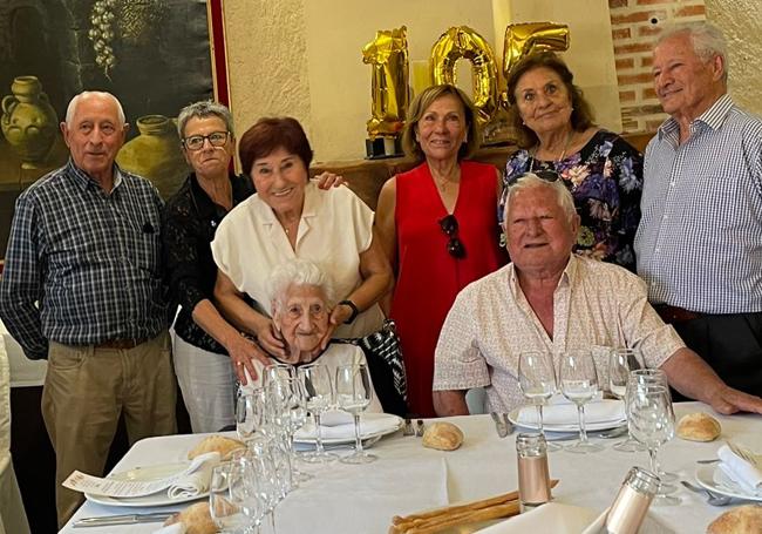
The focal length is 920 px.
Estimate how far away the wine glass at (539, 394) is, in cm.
191.5
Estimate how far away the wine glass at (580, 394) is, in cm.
188.3
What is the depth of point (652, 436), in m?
1.638
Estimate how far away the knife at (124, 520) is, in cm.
173.1
